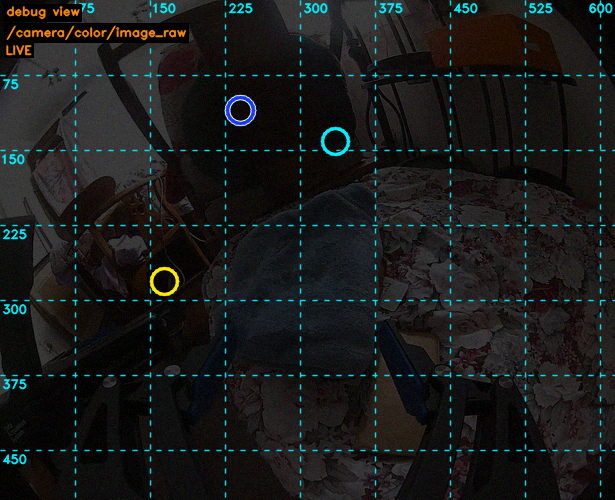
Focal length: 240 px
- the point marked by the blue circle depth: 0.418 metres
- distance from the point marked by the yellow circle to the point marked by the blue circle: 0.925 metres
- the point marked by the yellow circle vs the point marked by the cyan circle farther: the point marked by the yellow circle
